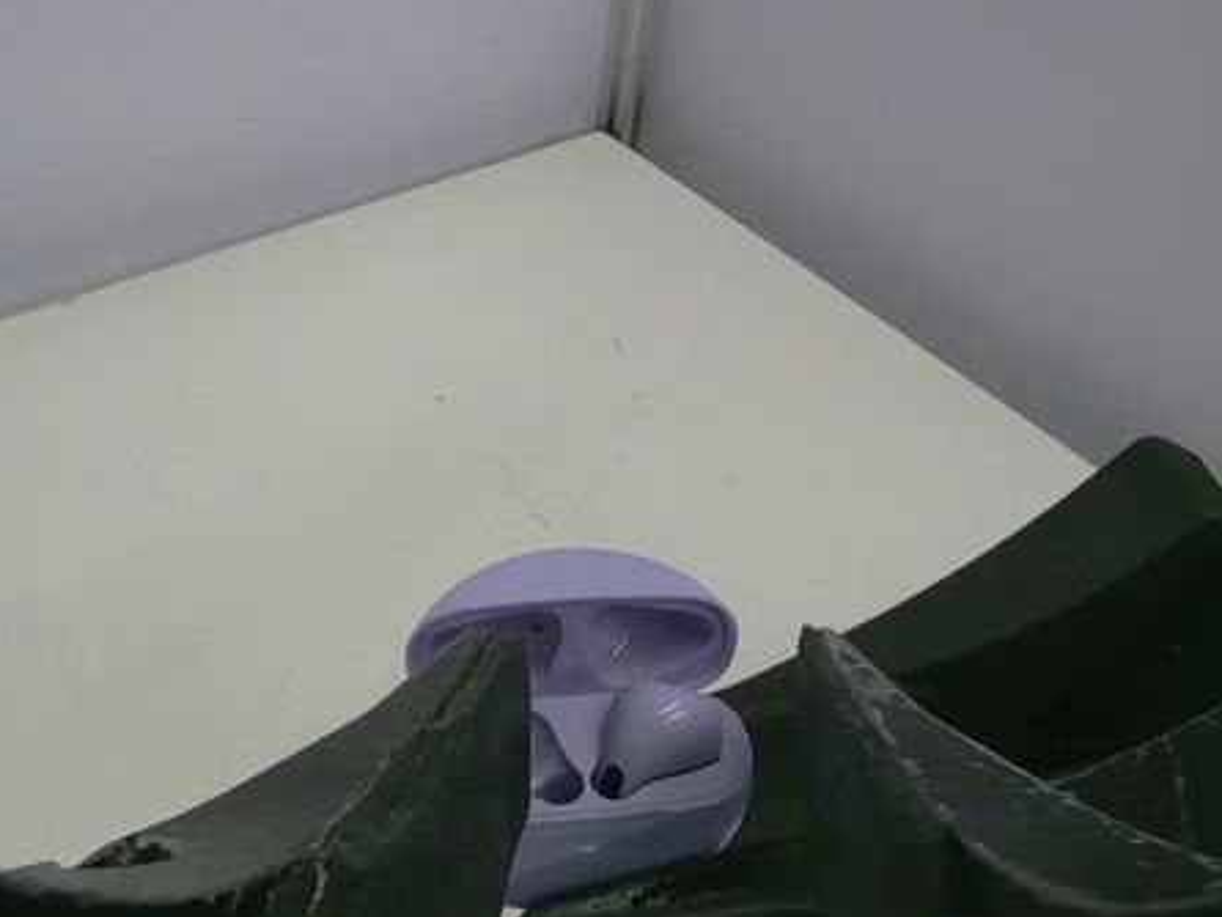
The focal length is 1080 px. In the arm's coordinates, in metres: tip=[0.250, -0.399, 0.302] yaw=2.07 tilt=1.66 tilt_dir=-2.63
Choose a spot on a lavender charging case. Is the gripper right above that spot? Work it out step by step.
Lavender charging case: at (608, 621)
Going straight down, the gripper lands at: (651, 669)
Offset right in the image: about -0.007 m
Offset up in the image: about 0.005 m
Image right, in the arm's axes = (cos(yaw), sin(yaw)) = (cos(2.07), sin(2.07)) = (-0.479, 0.878)
Image up, in the arm's axes = (-sin(yaw), cos(yaw)) = (-0.878, -0.479)
Move = offset right * image right + offset up * image up = -0.007 * (-0.479, 0.878) + 0.005 * (-0.878, -0.479) = (-0.001, -0.009) m
Goal = tip + move = (0.250, -0.399) + (-0.001, -0.009) = (0.249, -0.408) m
Length of the move = sqrt((-0.001)^2 + (-0.009)^2) = 0.009 m
Lined up (within 0.02 m)? 0.009 < 0.02, so yes
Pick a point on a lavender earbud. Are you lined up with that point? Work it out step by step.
Lavender earbud: at (663, 731)
Going straight down, the gripper lands at: (651, 669)
Offset right in the image: about 0.002 m
Offset up in the image: about -0.010 m
Image right, in the arm's axes = (cos(yaw), sin(yaw)) = (cos(2.07), sin(2.07)) = (-0.479, 0.878)
Image up, in the arm's axes = (-sin(yaw), cos(yaw)) = (-0.878, -0.479)
Move = offset right * image right + offset up * image up = 0.002 * (-0.479, 0.878) + (-0.010) * (-0.878, -0.479) = (0.008, 0.007) m
Goal = tip + move = (0.250, -0.399) + (0.008, 0.007) = (0.258, -0.392) m
Length of the move = sqrt(0.008^2 + 0.007^2) = 0.011 m
Lined up (within 0.02 m)? 0.011 < 0.02, so yes
